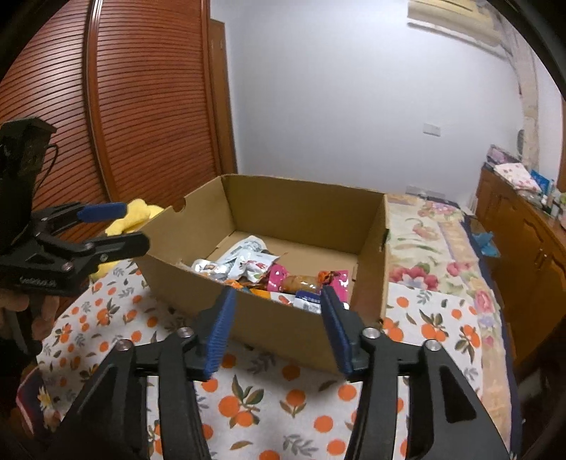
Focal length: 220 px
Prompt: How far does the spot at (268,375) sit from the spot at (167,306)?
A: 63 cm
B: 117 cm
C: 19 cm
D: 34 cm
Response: C

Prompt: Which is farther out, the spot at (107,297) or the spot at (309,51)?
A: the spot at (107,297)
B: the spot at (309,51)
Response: B

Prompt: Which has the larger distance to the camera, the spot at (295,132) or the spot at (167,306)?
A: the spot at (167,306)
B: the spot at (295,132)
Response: B

